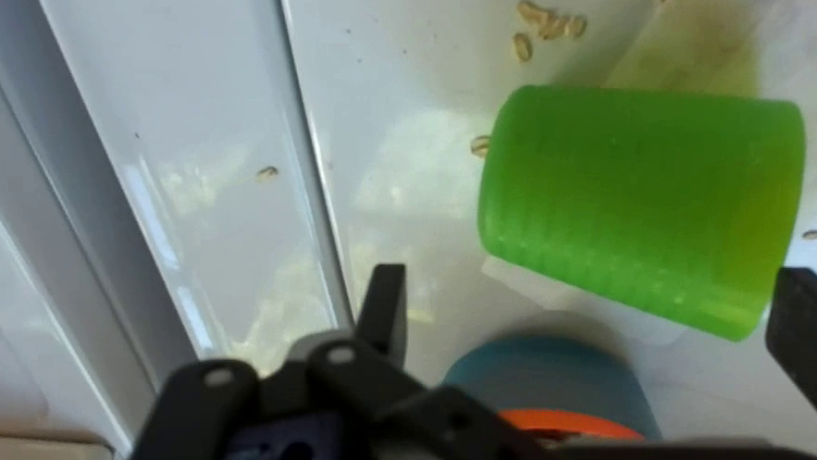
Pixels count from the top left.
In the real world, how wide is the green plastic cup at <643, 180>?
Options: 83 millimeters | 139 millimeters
83 millimeters
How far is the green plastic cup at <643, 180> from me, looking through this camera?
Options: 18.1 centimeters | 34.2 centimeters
18.1 centimeters
